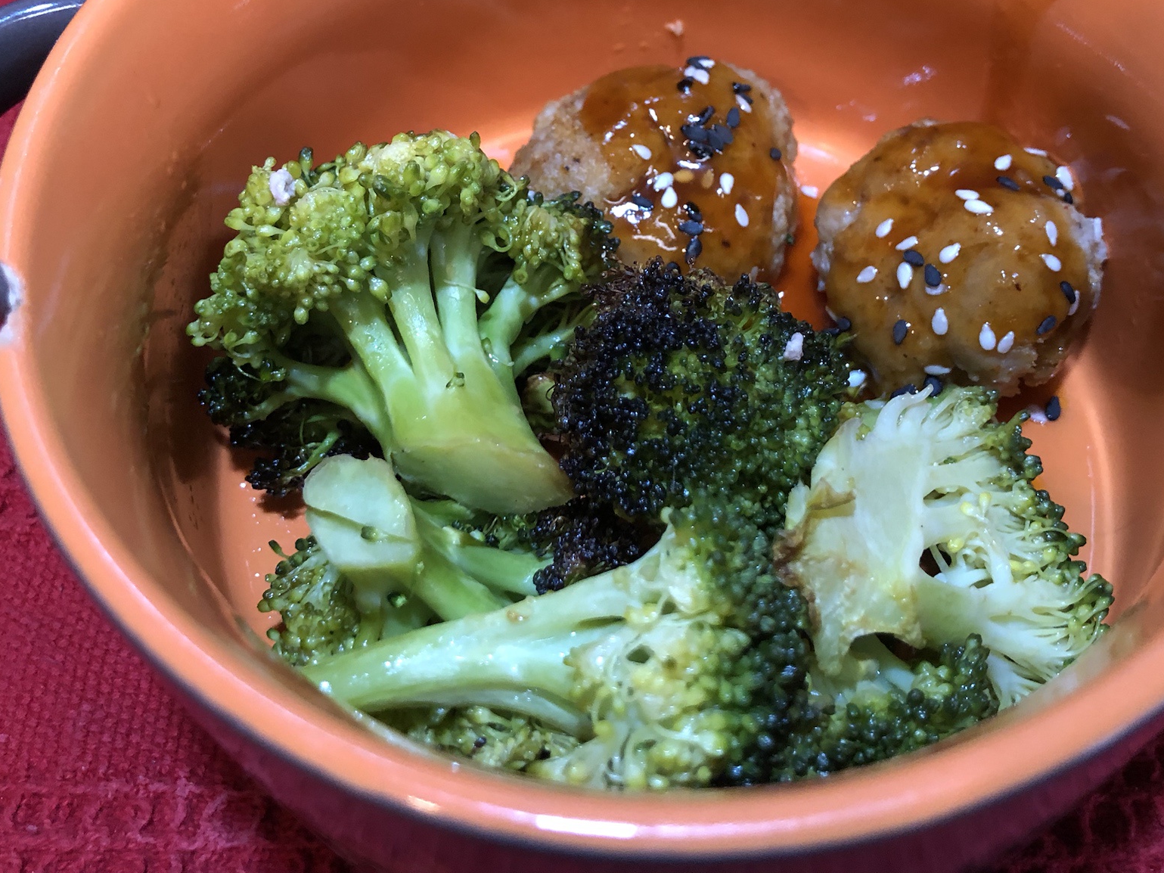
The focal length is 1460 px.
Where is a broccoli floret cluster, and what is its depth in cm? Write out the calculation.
Position in the image: (401, 311)
Opposite edges: (212, 277), (565, 342)
Size in the image = √((565 - 212)² + (342 - 277)²) = 359 px
True size ≈ 4.4 cm
Depth = focal length · true size / size in the image = 1460 · 4.4 / 359 = 17.9 cm
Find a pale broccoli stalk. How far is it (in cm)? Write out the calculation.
Position in the image: (587, 672)
Opposite edges: (303, 672), (758, 676)
Size in the image = √((758 - 303)² + (676 - 672)²) = 455 px
True size ≈ 4.7 cm
Depth = focal length · true size / size in the image = 1460 · 4.7 / 455 = 15.1 cm
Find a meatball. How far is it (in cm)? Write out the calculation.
Position in the image: (958, 258)
Opposite edges: (822, 200), (1091, 314)
Size in the image = √((1091 - 822)² + (314 - 200)²) = 292 px
True size ≈ 4.0 cm
Depth = focal length · true size / size in the image = 1460 · 4.0 / 292 = 20.0 cm
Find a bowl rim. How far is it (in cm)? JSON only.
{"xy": [766, 806], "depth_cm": 12.4}
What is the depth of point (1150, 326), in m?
0.198
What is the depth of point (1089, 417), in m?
0.211
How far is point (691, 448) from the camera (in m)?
0.167
